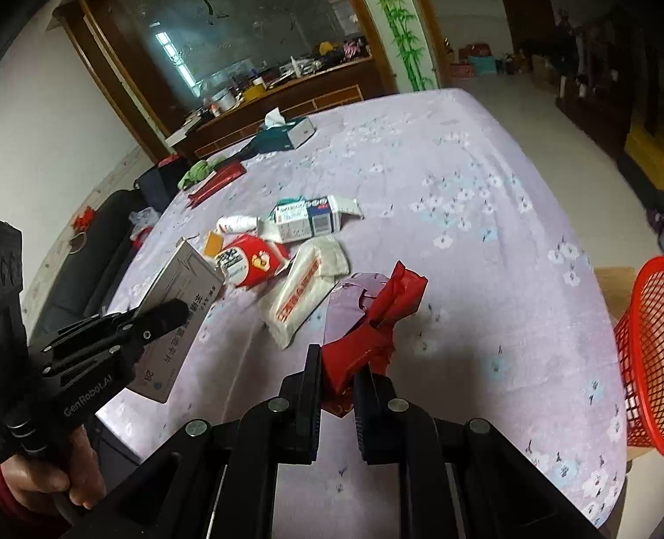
Depth of the spot at pixel <107, 260> minus depth of the spot at pixel <537, 416>? I need it in mm. Answer: 946 millimeters
what is distance between the spot at pixel <496, 374> and the spot at pixel <149, 112>
I need it in mm. Answer: 1838 millimeters
How far does the camera sit from the spot at pixel <308, 419>? I need it in mm. Answer: 73 millimeters
please estimate depth for the spot at pixel <496, 374>
I need it in mm. Answer: 167 millimeters
Does the spot at pixel <133, 157> appear deeper in the image than the spot at pixel <149, 112>? Answer: yes
the depth at the spot at pixel <124, 254>? I need it in mm. Answer: 1155 millimeters
Please determine how far apart the spot at pixel <537, 416> and the spot at pixel <133, 157> are. I need it in mm. Answer: 2200 millimeters
In three-dimensional space, how far apart are the spot at pixel <308, 419> and the spot at pixel <124, 254>? I need it in mm. Answer: 1578 millimeters
